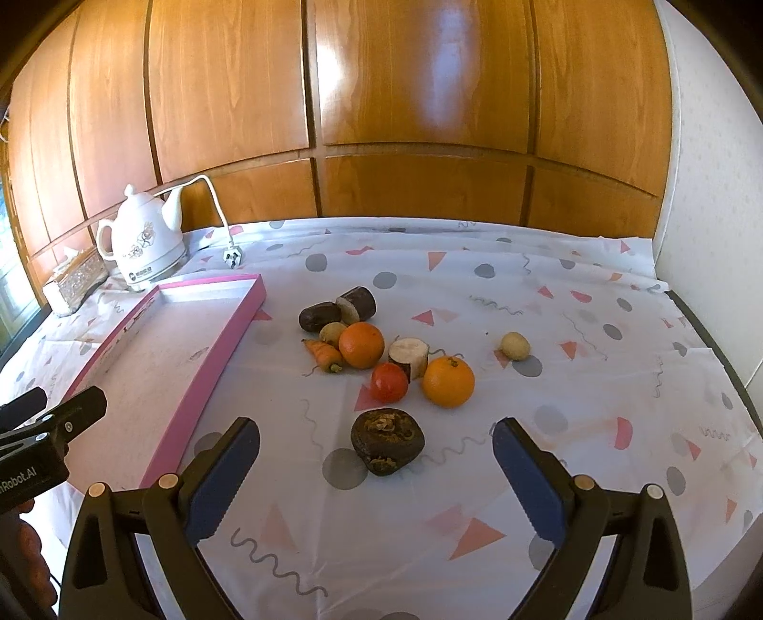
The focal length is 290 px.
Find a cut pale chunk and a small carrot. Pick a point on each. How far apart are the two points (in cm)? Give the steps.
Cut pale chunk: pixel (409, 356), depth ≈ 23.2 cm
Small carrot: pixel (324, 353), depth ≈ 24.3 cm
Gap in the image plane ≈ 6.9 cm
Depth gap = 24.3 − 23.2 = 1.1 cm
Total distance = √(gap in the image plane² + depth gap²) = √(6.9² + 1.1²) = 7.0 cm
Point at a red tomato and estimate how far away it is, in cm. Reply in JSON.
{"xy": [389, 382], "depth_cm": 21.5}
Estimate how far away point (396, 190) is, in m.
0.470
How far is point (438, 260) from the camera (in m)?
0.374
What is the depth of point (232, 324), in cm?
25.9
